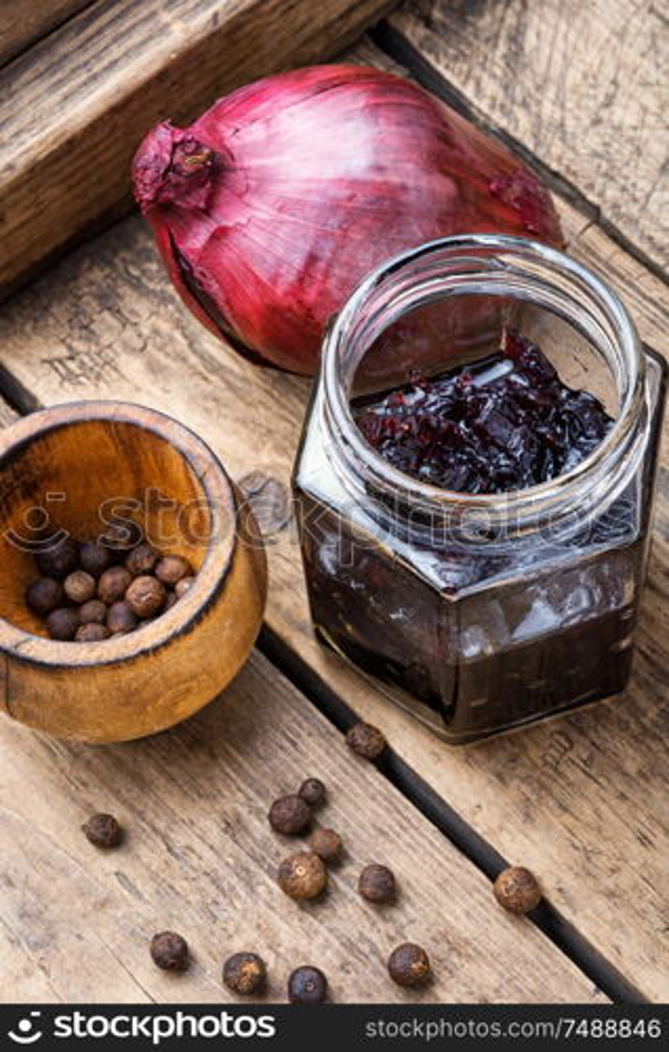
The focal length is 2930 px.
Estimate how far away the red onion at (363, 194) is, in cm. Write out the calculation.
Edges: (183, 300), (493, 140)
Actual span ≈ 6.9 cm
Span in pixels = sqrt((493 - 183)^2 + (300 - 140)^2) = 349 px
Distance = focal length * actual span / span in pixels = 2930 * 6.9 / 349 = 57.9 cm
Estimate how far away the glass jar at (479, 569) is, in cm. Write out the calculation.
Edges: (479, 235), (479, 738)
Actual span ≈ 9.6 cm
Span in pixels = 738 - 235 = 503 px
Distance = focal length * actual span / span in pixels = 2930 * 9.6 / 503 = 55.9 cm
